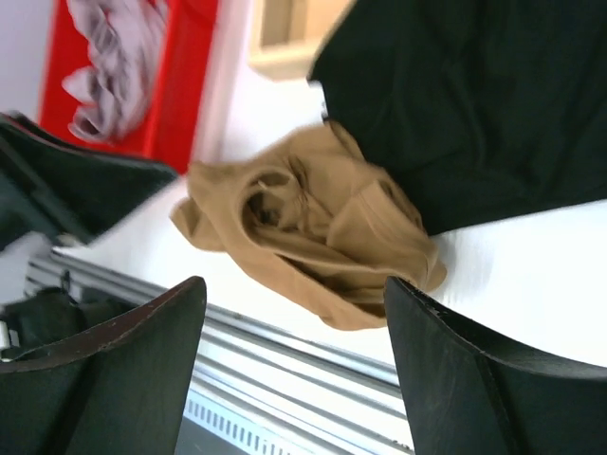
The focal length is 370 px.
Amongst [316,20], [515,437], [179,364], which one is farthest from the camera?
[316,20]

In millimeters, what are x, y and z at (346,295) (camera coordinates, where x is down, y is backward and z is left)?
(59, -338, -39)

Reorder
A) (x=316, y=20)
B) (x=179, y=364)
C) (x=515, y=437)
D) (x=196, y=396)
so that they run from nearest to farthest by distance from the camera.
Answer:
(x=515, y=437), (x=179, y=364), (x=316, y=20), (x=196, y=396)

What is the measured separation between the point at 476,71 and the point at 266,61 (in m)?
0.21

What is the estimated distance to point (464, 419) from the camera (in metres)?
0.08

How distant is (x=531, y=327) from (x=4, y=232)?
402mm

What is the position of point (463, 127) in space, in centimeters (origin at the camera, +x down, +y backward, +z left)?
(-8.4, -30.1, -13.0)

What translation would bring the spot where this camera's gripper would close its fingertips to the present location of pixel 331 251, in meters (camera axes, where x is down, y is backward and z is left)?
(-0.001, -0.192, -0.029)

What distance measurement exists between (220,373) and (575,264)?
39.3cm

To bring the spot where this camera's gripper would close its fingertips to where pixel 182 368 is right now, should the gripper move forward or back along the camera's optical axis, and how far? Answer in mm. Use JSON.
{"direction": "back", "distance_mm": 31}

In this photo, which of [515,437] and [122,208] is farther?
[122,208]

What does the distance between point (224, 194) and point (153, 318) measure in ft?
0.92

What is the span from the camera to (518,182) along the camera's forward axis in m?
0.29

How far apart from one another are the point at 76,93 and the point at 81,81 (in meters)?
0.02

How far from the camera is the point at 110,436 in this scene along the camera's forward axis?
0.07m

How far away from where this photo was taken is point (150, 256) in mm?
546

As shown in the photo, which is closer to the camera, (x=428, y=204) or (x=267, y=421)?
(x=428, y=204)

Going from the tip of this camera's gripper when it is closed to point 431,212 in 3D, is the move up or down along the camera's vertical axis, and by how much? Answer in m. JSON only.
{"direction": "up", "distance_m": 0.036}

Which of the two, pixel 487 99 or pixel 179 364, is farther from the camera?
pixel 487 99

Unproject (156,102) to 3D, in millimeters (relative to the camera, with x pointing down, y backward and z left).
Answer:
(-151, -435, 174)

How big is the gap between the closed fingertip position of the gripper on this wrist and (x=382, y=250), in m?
0.18

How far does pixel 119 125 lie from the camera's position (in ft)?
1.82

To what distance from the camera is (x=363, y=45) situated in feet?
1.08

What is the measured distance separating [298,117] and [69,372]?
394mm

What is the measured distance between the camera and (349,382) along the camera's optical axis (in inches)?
14.86

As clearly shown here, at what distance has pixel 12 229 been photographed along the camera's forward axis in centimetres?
25.7

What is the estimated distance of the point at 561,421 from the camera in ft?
0.18
